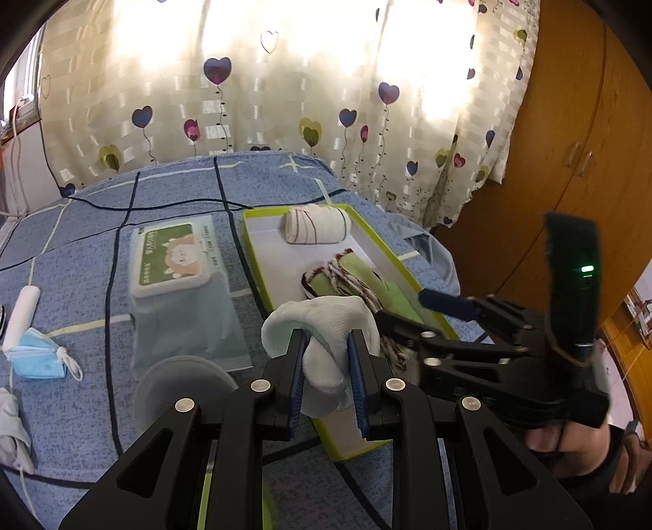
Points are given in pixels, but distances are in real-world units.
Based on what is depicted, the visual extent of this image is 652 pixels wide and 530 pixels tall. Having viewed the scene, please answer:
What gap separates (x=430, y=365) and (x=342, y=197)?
33.4cm

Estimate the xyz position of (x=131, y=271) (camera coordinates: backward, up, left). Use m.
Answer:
(-0.155, 0.002, 0.152)

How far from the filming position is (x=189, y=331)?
153 millimetres

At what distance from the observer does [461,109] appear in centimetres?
57.9

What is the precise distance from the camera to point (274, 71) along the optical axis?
0.376 meters

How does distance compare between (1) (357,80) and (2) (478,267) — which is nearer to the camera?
(1) (357,80)

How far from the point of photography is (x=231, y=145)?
0.484m

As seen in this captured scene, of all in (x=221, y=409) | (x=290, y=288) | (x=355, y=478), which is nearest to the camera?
(x=221, y=409)

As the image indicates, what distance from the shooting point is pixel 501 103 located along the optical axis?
0.504m

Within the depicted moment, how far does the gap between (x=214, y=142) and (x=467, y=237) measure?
917mm

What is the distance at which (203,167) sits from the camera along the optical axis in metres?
0.416

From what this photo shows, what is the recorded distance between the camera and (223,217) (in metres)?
0.322

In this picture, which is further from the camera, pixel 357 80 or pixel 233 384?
pixel 357 80

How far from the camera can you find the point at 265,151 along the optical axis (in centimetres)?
48.4

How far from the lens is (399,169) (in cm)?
69.3

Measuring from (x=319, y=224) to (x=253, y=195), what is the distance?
6.42 inches

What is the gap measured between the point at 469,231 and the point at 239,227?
0.872 m

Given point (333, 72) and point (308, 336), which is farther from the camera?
point (333, 72)

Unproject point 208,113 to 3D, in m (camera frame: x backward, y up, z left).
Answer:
(-0.406, 0.335, 0.243)

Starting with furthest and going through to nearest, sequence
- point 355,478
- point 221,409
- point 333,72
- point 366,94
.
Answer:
1. point 366,94
2. point 333,72
3. point 355,478
4. point 221,409

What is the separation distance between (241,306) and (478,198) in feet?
3.001

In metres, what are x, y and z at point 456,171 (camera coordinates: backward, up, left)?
(-0.723, 0.351, -0.456)

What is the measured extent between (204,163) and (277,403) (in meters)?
0.492
